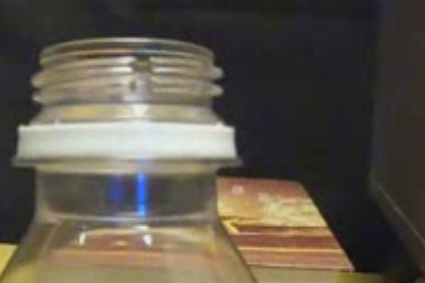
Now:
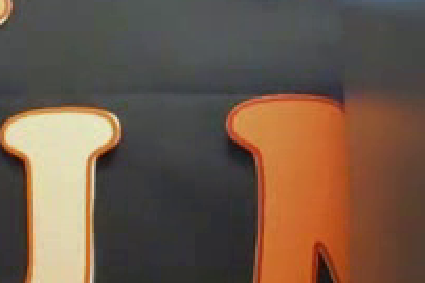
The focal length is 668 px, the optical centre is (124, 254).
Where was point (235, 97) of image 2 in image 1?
out of view
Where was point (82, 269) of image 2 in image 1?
out of view
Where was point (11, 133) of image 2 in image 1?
out of view
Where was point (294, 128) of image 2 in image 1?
out of view
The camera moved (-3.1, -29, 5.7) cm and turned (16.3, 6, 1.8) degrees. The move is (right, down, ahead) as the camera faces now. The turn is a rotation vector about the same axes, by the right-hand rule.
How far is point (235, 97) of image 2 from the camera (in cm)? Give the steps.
Same point in image 1: out of view, so can't triangulate
Depth by eye ≈ 70.1 cm
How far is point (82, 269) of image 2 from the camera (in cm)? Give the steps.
Same point in image 1: out of view, so can't triangulate
Depth by eye ≈ 71.6 cm
